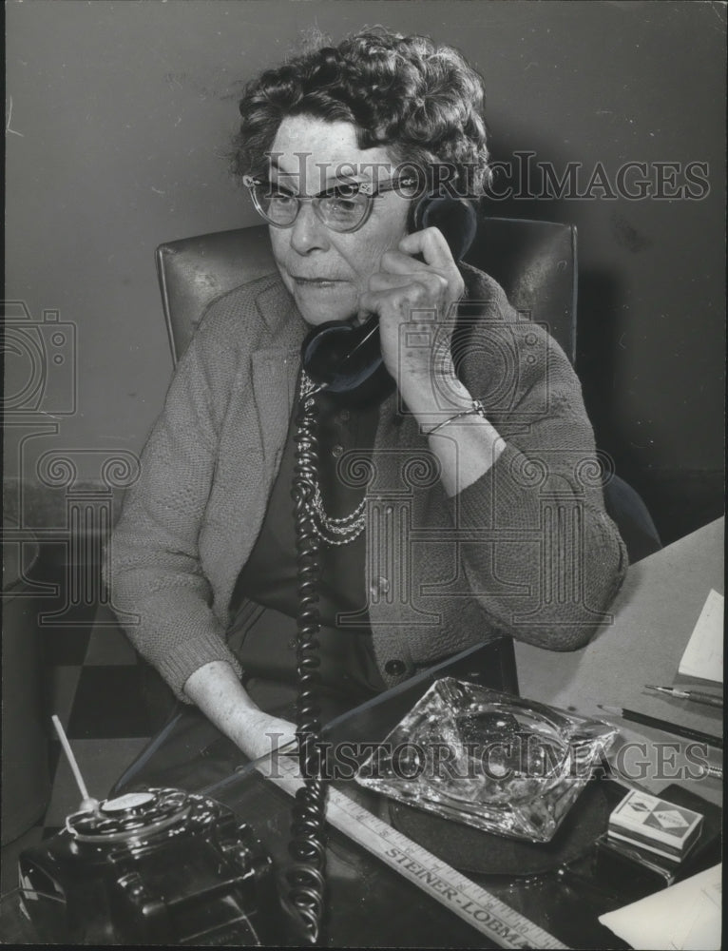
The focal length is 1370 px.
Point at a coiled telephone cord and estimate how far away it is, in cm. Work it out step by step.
Location: (309, 682)
Opposite edges: (305, 393), (309, 941)
Apparent size = sqrt((309 - 305)**2 + (941 - 393)**2) = 548 px
Actual size ~ 44.3 cm
Distance = focal length * actual size / apparent size = 1370 * 44.3 / 548 = 110.7 cm
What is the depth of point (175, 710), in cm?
113.5
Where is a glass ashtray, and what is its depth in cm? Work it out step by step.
Location: (488, 759)
Opposite edges: (372, 753), (592, 765)
Apparent size = sqrt((592 - 372)**2 + (765 - 753)**2) = 220 px
Actual size ~ 17.2 cm
Distance = focal length * actual size / apparent size = 1370 * 17.2 / 220 = 107.1 cm
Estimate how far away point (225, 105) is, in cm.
111.4
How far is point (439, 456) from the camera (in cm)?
111.0
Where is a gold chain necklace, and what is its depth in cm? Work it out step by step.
Location: (316, 507)
Opposite edges: (301, 370), (341, 543)
Apparent size = sqrt((341 - 301)**2 + (543 - 370)**2) = 178 px
Actual size ~ 14.7 cm
Distance = focal length * actual size / apparent size = 1370 * 14.7 / 178 = 113.1 cm
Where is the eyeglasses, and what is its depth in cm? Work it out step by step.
Location: (324, 205)
Opposite edges: (254, 203), (413, 183)
Apparent size = sqrt((413 - 254)**2 + (203 - 183)**2) = 160 px
Actual size ~ 12.8 cm
Distance = focal length * actual size / apparent size = 1370 * 12.8 / 160 = 109.6 cm
